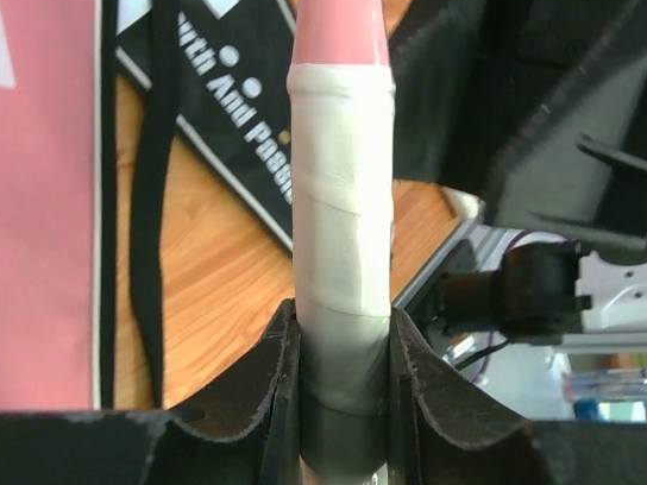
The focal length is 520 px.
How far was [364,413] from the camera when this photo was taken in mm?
117

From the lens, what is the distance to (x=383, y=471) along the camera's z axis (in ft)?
0.397

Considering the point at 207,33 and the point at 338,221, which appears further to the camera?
the point at 207,33

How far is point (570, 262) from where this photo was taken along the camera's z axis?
17.40 inches

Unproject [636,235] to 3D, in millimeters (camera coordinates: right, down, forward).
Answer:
(95, -2, 150)

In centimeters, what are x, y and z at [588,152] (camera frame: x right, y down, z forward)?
(7.2, -2.4, 13.5)

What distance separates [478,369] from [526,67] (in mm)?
468

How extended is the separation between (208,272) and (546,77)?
22.3 centimetres

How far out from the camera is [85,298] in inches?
9.45

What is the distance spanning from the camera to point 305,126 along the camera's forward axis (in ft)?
0.352

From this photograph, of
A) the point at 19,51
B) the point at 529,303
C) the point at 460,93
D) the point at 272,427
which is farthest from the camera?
the point at 529,303

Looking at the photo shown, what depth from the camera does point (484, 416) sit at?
0.072 meters

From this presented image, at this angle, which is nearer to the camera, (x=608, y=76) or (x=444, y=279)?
(x=608, y=76)

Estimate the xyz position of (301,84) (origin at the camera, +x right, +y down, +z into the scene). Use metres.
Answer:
(-0.004, -0.032, 0.105)

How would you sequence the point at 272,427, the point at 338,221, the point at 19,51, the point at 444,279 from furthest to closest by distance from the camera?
the point at 444,279 → the point at 19,51 → the point at 338,221 → the point at 272,427

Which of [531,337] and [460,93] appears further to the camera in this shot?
[531,337]

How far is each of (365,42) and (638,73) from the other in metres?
0.076

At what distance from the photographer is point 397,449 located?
0.101 metres

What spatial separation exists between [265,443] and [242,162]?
28.3cm

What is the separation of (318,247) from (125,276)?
0.200 m

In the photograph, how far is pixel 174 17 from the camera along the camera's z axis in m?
0.315

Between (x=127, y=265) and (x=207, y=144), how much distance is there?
0.088m

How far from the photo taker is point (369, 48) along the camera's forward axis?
10.4 centimetres
